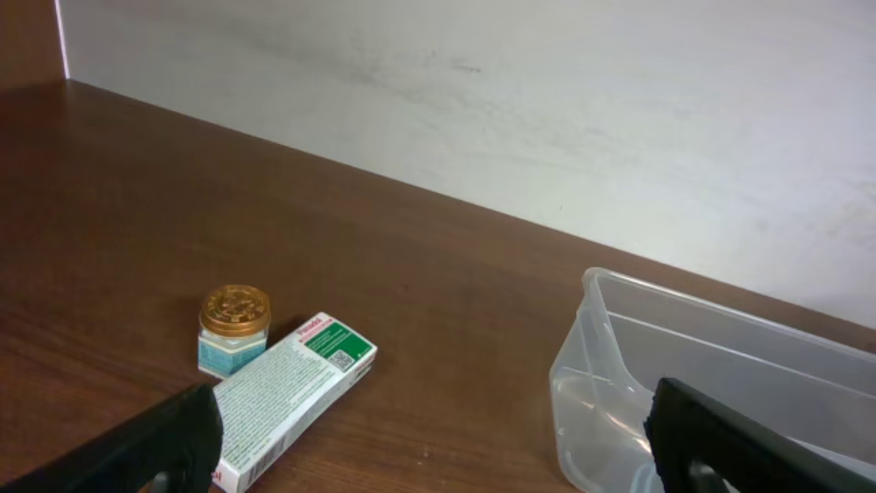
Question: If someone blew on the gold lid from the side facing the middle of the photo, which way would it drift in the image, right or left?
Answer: Left

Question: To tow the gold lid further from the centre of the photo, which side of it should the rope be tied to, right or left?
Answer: Left

